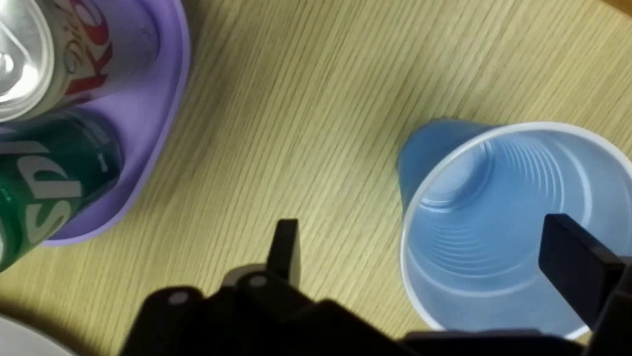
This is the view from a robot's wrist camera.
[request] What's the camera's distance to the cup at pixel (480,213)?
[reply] 265 mm
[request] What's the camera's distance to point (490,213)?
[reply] 258 mm
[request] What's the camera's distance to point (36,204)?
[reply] 194 mm
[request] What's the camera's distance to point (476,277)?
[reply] 216 mm
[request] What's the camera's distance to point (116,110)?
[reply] 270 mm
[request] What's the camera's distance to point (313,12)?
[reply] 253 mm
